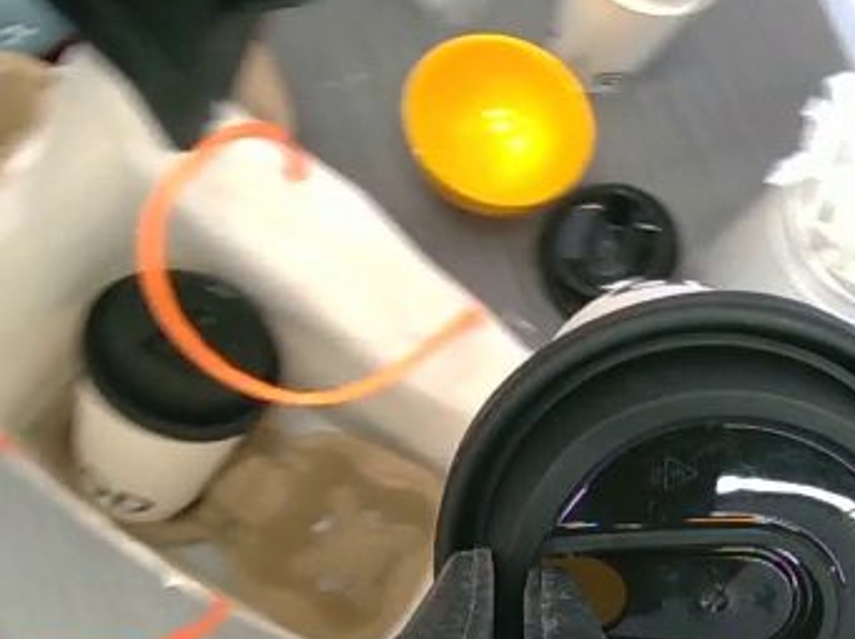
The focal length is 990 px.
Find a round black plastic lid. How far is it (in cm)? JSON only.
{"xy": [608, 236], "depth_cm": 60.2}
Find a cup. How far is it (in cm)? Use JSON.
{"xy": [156, 424], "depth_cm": 41.6}
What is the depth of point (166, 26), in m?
0.286
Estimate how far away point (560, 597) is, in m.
0.121
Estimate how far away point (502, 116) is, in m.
0.614
